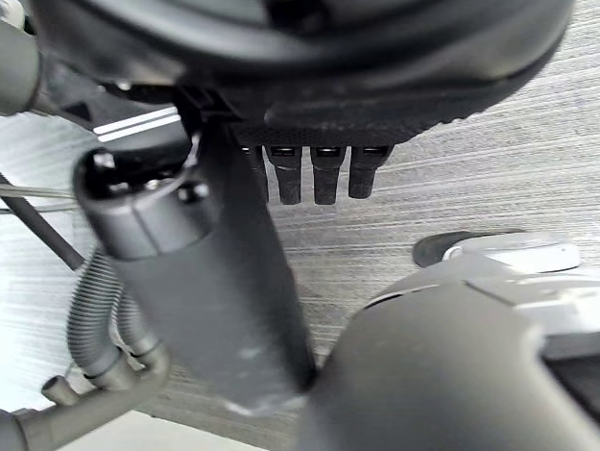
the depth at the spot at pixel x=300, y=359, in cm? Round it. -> It's about 9 cm away.
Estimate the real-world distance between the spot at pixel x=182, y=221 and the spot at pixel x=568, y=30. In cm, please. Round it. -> About 73 cm apart.
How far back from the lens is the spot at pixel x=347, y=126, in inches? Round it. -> About 3 in.
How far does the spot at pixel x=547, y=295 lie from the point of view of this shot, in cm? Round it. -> Around 7 cm.
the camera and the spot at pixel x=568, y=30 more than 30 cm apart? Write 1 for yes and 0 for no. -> 1
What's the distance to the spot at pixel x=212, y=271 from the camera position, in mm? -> Close to 61 mm.
